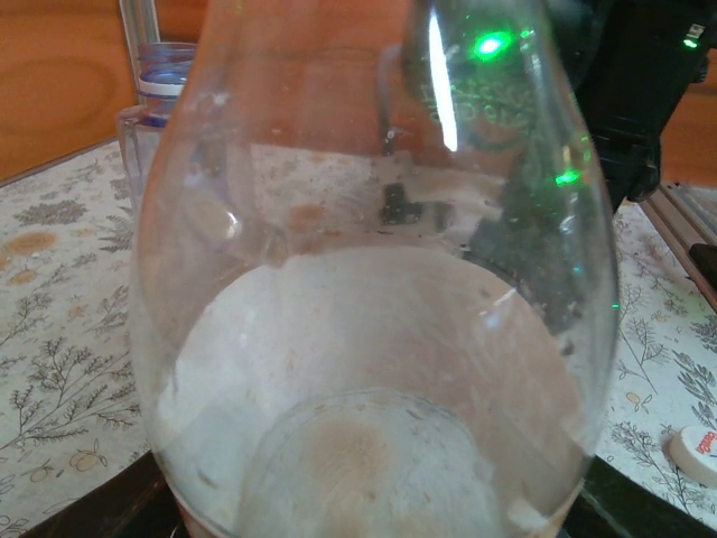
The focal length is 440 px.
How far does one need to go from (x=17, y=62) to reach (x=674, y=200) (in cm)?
82.8

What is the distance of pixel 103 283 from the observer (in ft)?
1.115

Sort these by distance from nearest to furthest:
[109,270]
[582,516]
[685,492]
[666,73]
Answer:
[582,516], [666,73], [685,492], [109,270]

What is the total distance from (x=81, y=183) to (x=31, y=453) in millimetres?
365

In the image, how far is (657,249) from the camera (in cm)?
44.4

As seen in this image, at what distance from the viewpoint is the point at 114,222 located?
421mm

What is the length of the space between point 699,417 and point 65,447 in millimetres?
362

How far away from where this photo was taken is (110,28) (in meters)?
0.631

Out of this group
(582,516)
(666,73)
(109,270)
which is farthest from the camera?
(109,270)

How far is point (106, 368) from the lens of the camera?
268mm

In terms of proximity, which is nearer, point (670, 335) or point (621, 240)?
point (670, 335)

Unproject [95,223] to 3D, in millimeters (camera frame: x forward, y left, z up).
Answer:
(416, 253, 43)

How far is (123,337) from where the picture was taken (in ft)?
0.957

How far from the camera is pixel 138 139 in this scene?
7.13 inches

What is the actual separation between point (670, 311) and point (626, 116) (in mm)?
244

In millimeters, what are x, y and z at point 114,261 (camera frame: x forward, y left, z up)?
(366, 206, 6)

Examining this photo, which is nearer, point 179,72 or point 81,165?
point 179,72

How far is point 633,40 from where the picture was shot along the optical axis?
0.170 metres

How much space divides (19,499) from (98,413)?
0.164 ft

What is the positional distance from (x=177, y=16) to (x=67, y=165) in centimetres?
28.4

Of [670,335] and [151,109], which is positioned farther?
[670,335]

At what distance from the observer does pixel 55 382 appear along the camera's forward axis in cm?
25.6

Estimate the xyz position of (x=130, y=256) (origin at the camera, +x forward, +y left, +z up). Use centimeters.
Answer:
(37.3, 19.6, 1.1)
